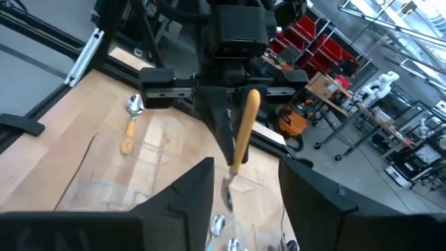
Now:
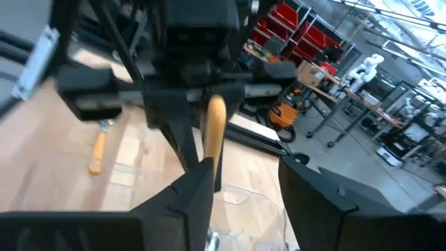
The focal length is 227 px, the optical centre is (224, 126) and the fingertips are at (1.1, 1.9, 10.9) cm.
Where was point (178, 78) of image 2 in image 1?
[219, 78]
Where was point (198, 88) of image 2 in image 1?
[232, 87]
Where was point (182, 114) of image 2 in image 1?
[222, 105]
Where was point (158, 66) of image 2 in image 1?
[205, 69]
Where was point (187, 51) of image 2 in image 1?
[228, 60]
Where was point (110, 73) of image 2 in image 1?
[172, 72]
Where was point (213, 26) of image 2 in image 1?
[250, 42]
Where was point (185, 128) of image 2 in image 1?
[223, 116]
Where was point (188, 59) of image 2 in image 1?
[228, 65]
